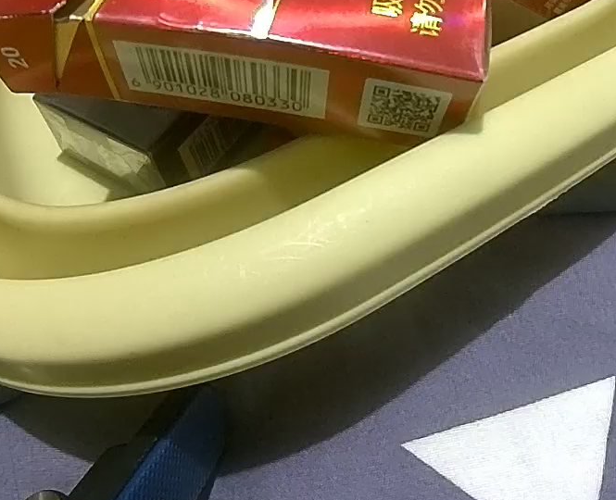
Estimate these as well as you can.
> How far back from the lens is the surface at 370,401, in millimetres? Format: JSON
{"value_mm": 112}
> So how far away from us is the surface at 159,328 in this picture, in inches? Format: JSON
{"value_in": 2.9}
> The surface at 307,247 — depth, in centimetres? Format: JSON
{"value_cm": 7.3}
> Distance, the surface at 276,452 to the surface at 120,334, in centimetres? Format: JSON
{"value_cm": 5.0}
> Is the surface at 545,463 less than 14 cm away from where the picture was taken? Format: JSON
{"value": true}
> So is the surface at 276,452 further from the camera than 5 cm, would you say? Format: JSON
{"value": true}
